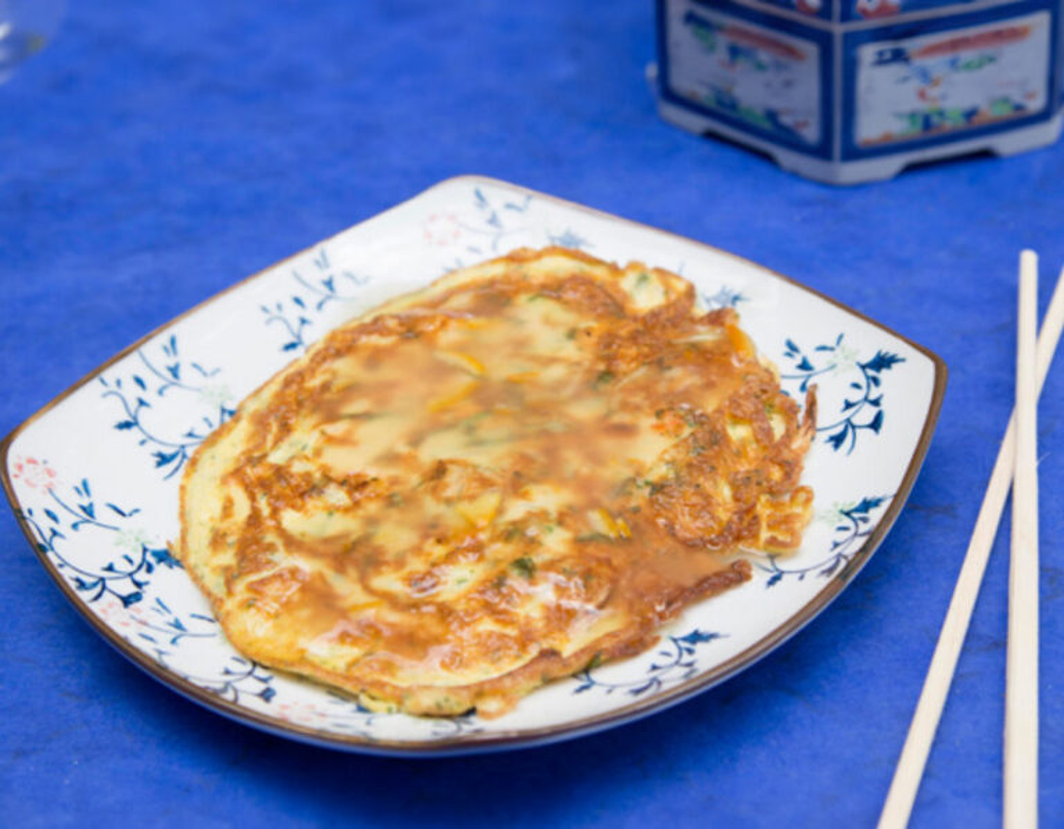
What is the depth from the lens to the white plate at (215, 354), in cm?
80.4
